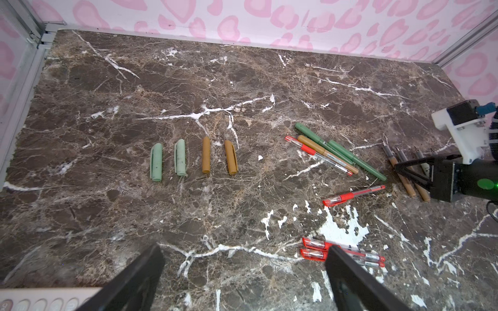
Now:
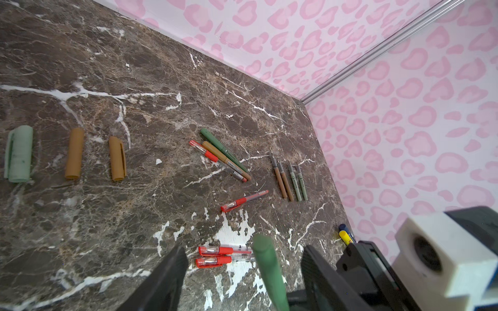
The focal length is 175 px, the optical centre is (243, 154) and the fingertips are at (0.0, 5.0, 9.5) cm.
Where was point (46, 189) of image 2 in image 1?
[193, 180]
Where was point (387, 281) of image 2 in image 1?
out of view
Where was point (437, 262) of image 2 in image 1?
out of view
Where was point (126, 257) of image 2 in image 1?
[243, 235]
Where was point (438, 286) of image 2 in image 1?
out of view
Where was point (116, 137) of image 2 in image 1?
[229, 140]
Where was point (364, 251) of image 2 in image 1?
out of view
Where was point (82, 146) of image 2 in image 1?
[209, 149]
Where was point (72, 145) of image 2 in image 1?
[204, 149]
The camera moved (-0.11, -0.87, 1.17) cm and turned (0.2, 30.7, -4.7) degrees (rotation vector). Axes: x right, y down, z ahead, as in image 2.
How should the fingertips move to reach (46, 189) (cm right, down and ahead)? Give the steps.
Match in image 1: (193, 180)
Lens distortion: small
Corrected for the turn = (193, 180) rotated by (-0.2, -30.7, 4.7) degrees = (54, 180)
Disparity in y = 180 - 189 = -9 px, too small to triangulate
Depth by eye ≈ 19.2 cm
Right of the camera ≈ -21.7 cm
Down from the camera ≈ 3.6 cm
From the fingertips = (right, down, depth) - fingertips = (-21.7, 3.6, 19.2) - (0.0, 5.0, 9.5) = (-21.7, -1.4, 9.7) cm
Is that point where the fingertips would close? no
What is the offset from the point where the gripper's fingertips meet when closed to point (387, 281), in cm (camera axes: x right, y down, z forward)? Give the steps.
Match in image 1: out of view, so can't triangulate
Depth by eye ≈ 14.4 cm
Right of the camera ≈ 12.0 cm
Down from the camera ≈ 9.8 cm
From the fingertips = (right, down, depth) - fingertips = (12.0, 9.8, 14.4) - (0.0, 5.0, 9.5) = (12.0, 4.8, 4.9) cm
Is that point where the fingertips would close? no
